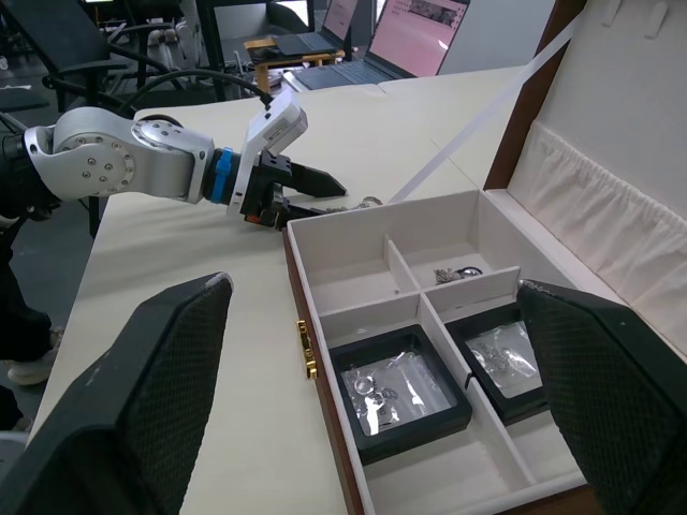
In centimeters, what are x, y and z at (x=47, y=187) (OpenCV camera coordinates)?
(-22.6, -5.4, 31.7)

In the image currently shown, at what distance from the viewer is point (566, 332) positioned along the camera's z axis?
0.082 metres

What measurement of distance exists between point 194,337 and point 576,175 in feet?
0.932

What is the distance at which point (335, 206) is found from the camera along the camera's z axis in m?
0.434

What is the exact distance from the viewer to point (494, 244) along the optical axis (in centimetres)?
33.4

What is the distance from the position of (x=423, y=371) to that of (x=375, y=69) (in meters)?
1.078

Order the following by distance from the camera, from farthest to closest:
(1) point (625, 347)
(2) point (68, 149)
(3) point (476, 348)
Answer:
1. (2) point (68, 149)
2. (3) point (476, 348)
3. (1) point (625, 347)

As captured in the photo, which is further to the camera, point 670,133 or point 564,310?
point 670,133

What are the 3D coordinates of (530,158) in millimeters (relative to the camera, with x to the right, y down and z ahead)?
(147, -76, 321)

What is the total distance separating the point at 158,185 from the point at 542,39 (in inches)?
12.46

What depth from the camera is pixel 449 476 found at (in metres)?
0.223

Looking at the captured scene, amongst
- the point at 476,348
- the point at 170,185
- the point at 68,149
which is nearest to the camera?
the point at 476,348

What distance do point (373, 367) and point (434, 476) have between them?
0.238 feet

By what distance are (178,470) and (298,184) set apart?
358 millimetres

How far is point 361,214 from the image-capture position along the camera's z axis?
32.9 cm

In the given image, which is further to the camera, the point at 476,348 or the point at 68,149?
the point at 68,149

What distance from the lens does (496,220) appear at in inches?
12.87

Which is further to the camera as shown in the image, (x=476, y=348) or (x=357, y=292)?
(x=357, y=292)

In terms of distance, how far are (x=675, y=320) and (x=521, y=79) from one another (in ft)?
0.610

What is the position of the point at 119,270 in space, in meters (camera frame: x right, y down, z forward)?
(-0.197, 0.013, 0.370)

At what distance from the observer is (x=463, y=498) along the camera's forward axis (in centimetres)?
21.5

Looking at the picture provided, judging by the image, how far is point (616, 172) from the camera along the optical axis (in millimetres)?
256

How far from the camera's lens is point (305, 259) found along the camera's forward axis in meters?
0.336
